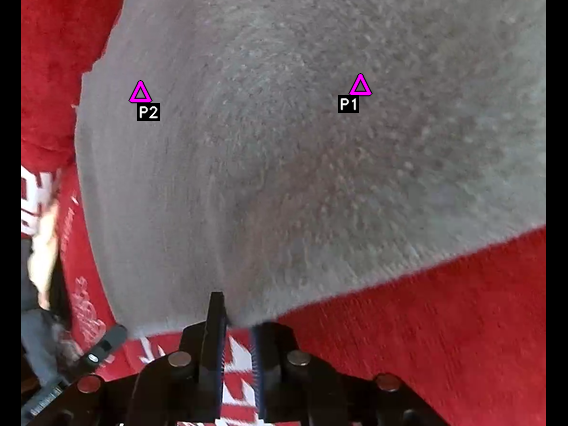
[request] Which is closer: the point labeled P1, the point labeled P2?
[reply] The point labeled P1.
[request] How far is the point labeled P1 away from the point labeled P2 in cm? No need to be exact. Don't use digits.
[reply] Fourteen centimetres.
